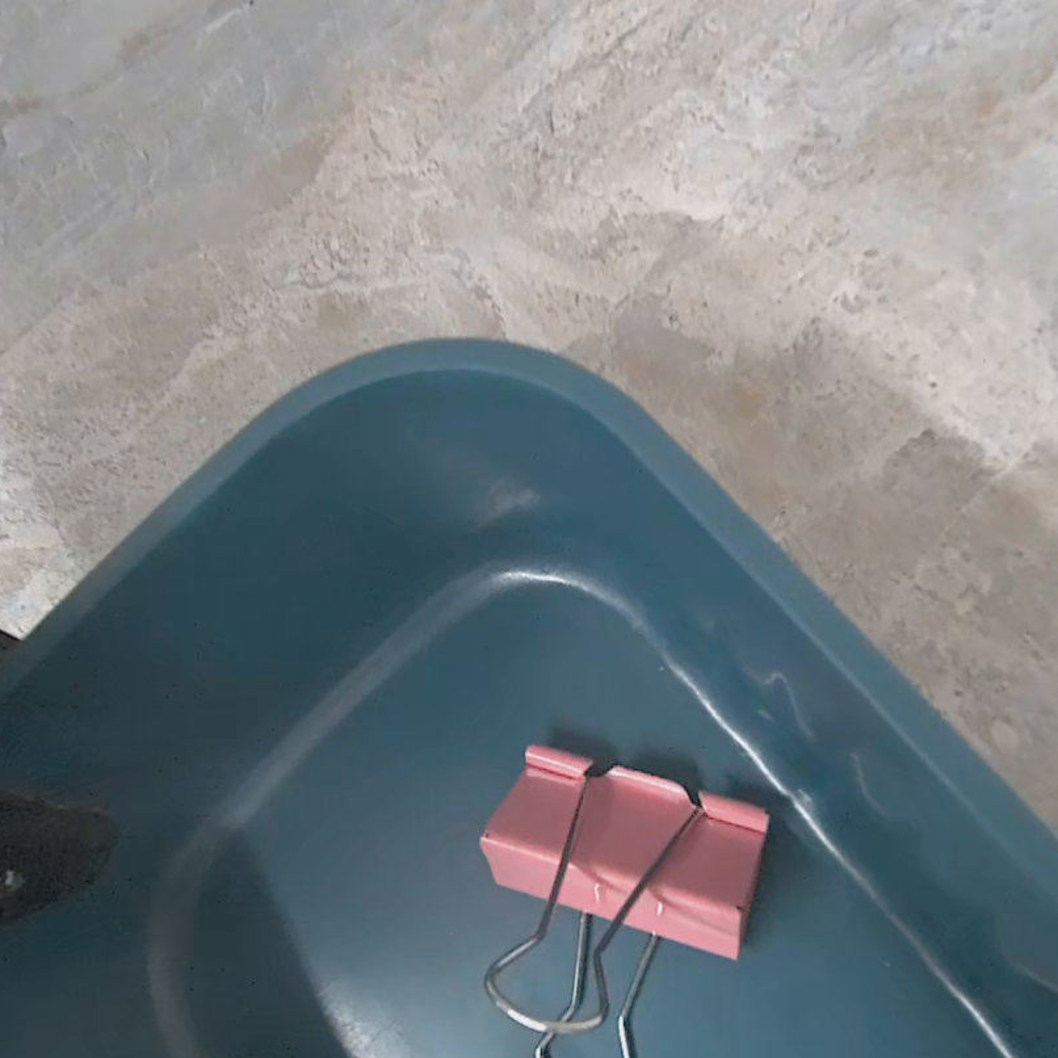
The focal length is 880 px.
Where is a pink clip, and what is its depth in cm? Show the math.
Pixel: (696, 907)
Endpoints: (498, 808), (753, 886)
Size in pixels = sqrt((753 - 498)**2 + (886 - 808)**2) = 267 px
Real size ~ 5.1 cm
Depth = focal length * real size / size in pixels = 880 * 5.1 / 267 = 16.8 cm
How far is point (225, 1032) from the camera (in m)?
0.19
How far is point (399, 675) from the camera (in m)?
0.20
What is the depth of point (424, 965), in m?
0.18
